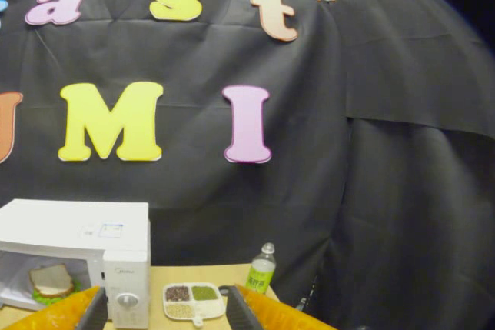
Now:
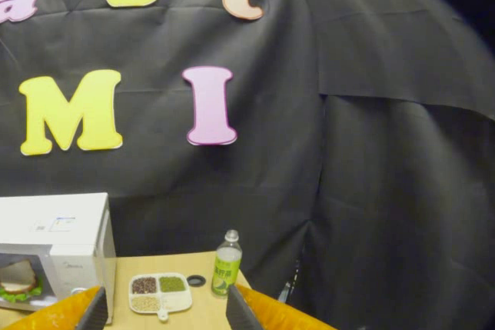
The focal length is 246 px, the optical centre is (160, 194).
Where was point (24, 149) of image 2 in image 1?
[62, 154]
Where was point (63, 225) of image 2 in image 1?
[111, 232]
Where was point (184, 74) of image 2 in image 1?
[224, 92]
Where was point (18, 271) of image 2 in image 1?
[52, 275]
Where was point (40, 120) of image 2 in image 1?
[80, 127]
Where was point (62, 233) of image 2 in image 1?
[112, 239]
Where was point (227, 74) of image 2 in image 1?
[265, 94]
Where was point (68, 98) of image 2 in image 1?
[109, 107]
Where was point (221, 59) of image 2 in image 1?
[259, 79]
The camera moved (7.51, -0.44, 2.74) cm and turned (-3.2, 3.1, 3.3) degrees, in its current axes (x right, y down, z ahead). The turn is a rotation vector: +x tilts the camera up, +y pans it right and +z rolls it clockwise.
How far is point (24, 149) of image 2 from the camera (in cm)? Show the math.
Match in image 1: (62, 154)
Lens distortion: too large to triangulate
Estimated depth ≈ 74.4 cm
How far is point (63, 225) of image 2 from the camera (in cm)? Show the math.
Match in image 1: (111, 232)
Lens distortion: too large to triangulate
Estimated depth ≈ 48.9 cm
